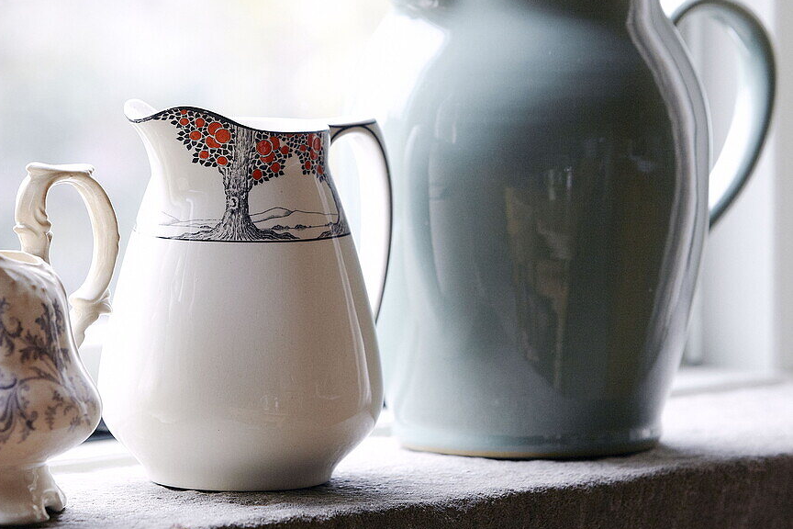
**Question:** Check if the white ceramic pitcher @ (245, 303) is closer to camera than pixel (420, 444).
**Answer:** yep

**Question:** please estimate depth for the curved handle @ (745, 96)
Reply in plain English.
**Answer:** Somewhere near 38.1 inches.

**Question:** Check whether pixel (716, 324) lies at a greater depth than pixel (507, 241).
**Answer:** yep

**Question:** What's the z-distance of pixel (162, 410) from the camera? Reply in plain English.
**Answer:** It's about 31.0 inches away.

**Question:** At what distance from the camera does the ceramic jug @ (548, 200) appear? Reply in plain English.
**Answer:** 33.7 inches, roughly.

